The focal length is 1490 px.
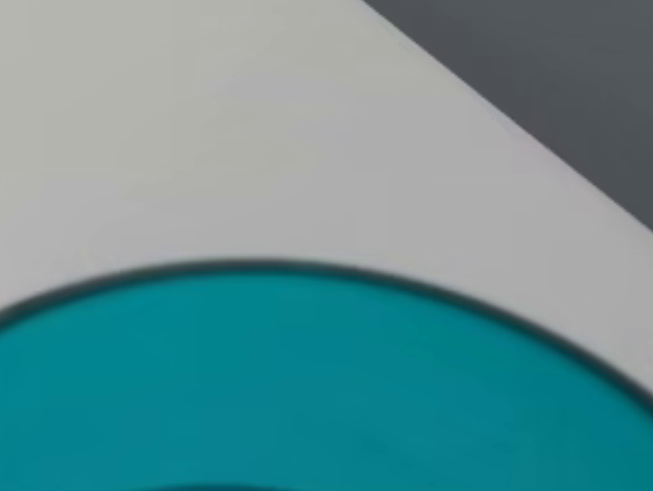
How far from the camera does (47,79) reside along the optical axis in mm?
324

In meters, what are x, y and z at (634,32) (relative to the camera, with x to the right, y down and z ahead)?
(0.098, -0.068, 0.491)

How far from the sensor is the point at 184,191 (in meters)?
0.315

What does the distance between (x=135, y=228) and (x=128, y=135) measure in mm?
26

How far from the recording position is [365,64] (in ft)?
1.159

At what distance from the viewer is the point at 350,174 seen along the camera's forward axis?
329mm

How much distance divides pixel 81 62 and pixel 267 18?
49 millimetres

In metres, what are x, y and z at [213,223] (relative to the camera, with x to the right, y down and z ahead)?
(-0.023, -0.005, 0.311)

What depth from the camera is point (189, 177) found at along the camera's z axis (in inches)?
12.49

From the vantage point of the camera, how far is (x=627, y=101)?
0.505 metres

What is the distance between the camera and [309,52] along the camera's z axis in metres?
0.351

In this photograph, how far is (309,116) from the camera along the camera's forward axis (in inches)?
13.30

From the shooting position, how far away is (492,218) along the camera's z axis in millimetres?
331

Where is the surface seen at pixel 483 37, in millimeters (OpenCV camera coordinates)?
(55, -73, 537)
